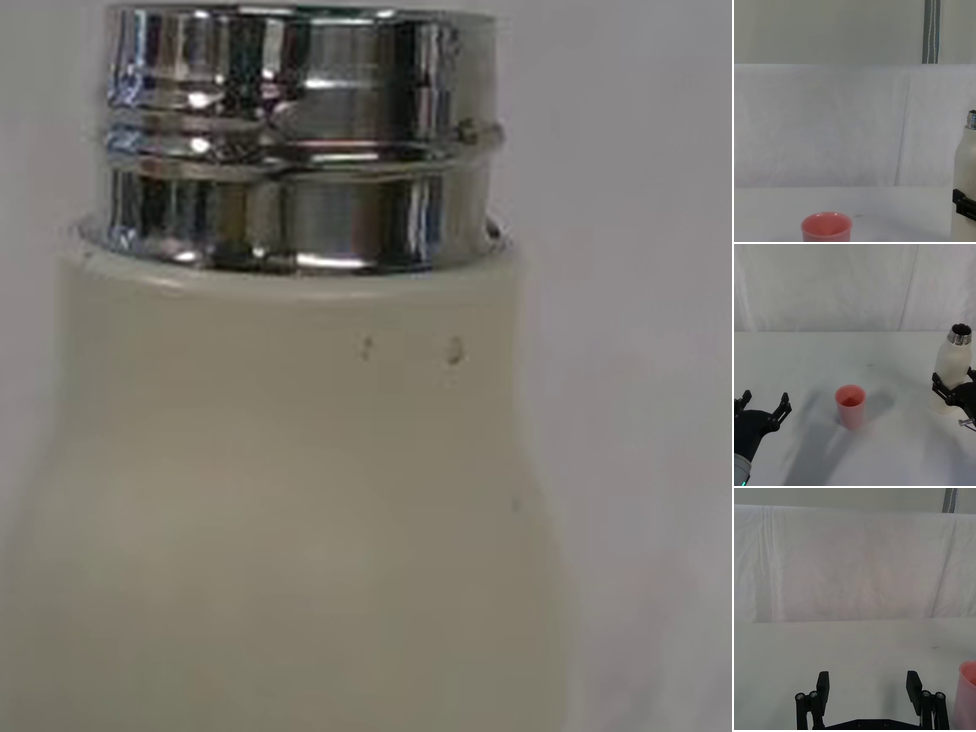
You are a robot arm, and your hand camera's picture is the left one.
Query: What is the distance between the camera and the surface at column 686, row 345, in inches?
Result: 20.1 in
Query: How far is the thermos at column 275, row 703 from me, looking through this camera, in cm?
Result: 12.1 cm
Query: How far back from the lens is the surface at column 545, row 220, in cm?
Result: 51.1 cm
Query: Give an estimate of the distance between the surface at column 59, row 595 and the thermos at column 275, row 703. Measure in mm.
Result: 23 mm
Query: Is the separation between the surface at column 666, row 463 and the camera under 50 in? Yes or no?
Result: yes
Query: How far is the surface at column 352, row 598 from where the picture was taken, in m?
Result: 0.122 m
